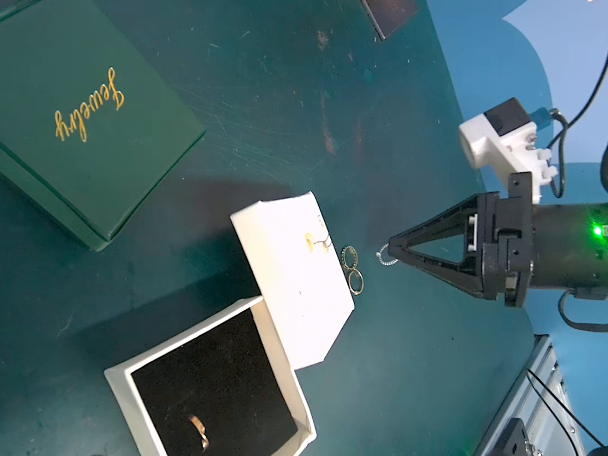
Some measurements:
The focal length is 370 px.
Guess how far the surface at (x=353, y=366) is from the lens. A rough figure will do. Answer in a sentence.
I'd say 288 mm.
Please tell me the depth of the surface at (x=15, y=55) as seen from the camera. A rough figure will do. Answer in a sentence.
It's 149 mm away.
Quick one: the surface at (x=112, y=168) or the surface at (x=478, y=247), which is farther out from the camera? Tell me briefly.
The surface at (x=478, y=247), by depth.
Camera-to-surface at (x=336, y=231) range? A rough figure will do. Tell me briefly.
Approximately 309 mm.
